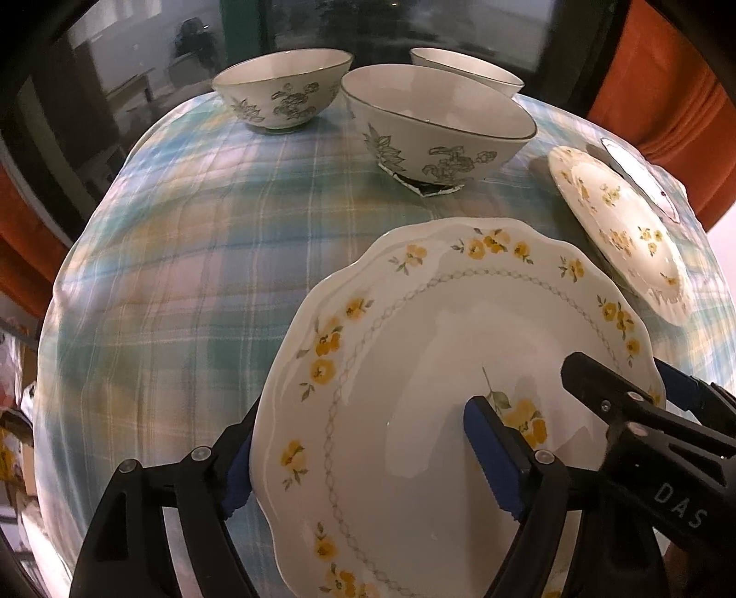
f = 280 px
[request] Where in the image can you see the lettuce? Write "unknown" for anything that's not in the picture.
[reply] unknown
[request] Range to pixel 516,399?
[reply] 11.7 cm
